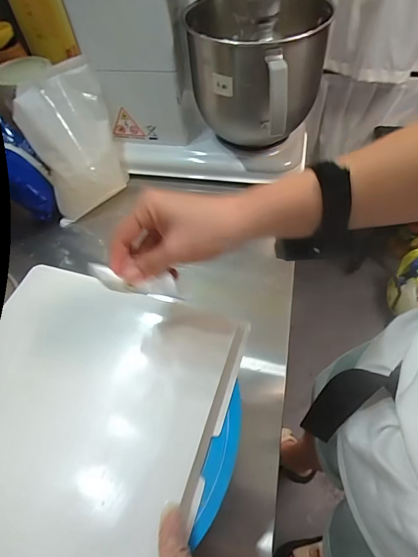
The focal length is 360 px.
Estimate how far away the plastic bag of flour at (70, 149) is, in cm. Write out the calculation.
Edges: (42, 74), (105, 202)
True span ~ 24.3 cm
Span in pixels = sqrt((105 - 42)**2 + (202 - 74)**2) = 143 px
Depth = focal length * true span / span in pixels = 360 * 24.3 / 143 = 61.2 cm
